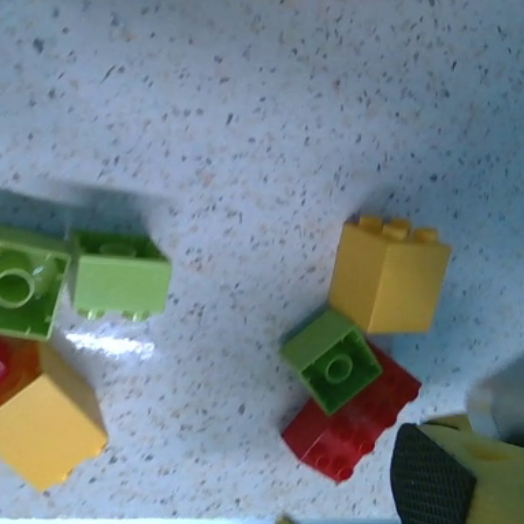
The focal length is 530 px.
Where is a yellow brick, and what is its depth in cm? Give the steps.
Pixel: (390, 268)
Edges: (374, 332), (402, 219)
Apparent span = √((402 − 374)² + (332 − 219)²) = 116 px
Real span ≈ 4.7 cm
Depth = focal length × real span ÷ apparent span = 530 × 4.7 ÷ 116 = 21.5 cm
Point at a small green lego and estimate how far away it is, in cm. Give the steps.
Pixel: (122, 275)
Edges: (71, 274), (170, 277)
Apparent span = √((170 − 71)² + (277 − 274)²) = 99 px
Real span ≈ 3.3 cm
Depth = focal length × real span ÷ apparent span = 530 × 3.3 ÷ 99 = 17.7 cm
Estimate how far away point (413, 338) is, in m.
0.267
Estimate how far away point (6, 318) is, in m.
0.180
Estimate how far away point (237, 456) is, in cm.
25.6
